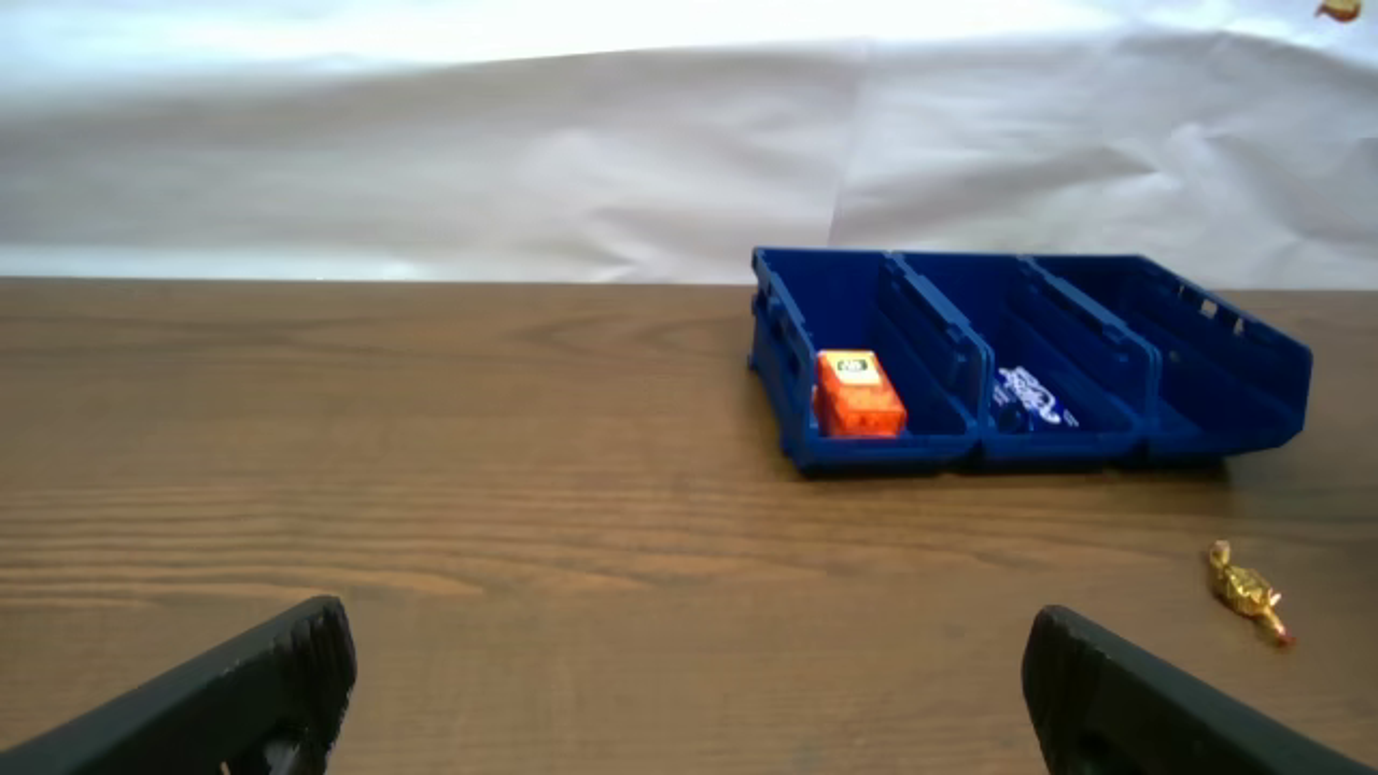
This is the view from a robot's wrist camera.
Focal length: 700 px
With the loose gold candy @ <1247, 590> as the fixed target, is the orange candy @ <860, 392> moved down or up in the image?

down

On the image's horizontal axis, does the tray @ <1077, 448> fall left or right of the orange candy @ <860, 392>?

right

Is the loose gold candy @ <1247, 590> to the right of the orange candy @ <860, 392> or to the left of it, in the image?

right

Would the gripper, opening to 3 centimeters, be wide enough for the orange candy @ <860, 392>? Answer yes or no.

no

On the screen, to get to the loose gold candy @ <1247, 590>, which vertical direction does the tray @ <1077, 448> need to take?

down

